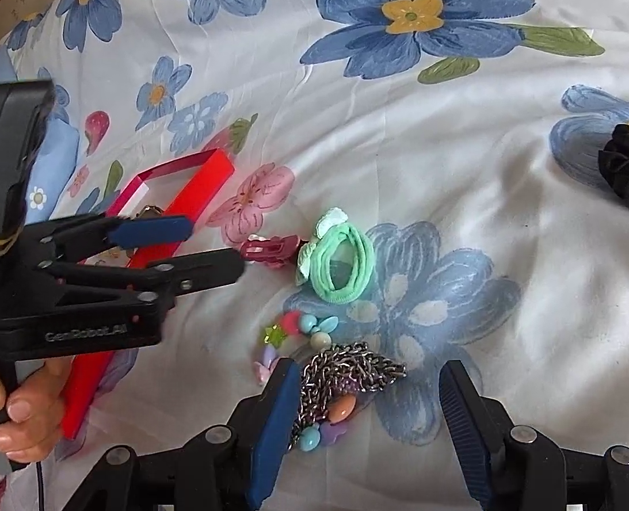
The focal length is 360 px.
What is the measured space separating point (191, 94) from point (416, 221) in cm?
47.1

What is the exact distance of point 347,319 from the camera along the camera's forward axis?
162mm

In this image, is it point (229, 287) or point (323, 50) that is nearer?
point (229, 287)

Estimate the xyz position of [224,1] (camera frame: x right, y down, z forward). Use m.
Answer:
(-0.150, -0.377, 0.417)

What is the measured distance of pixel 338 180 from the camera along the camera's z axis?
0.741 ft

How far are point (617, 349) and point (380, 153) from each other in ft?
0.583

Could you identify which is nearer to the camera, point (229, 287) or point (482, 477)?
point (482, 477)

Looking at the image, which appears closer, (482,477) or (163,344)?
(482,477)

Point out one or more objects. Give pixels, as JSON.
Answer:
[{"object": "chain", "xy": [343, 376]}]

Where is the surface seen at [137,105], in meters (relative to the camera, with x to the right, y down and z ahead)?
(-0.340, -0.281, 0.564)

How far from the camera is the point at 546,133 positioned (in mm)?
161

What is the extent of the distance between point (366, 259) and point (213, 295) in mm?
106

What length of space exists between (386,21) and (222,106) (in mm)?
235

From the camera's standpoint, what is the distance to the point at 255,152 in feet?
1.032

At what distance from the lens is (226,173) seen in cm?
32.0

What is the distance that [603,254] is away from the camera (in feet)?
0.370

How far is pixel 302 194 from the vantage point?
0.237 m

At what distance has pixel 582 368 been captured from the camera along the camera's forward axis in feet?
0.316
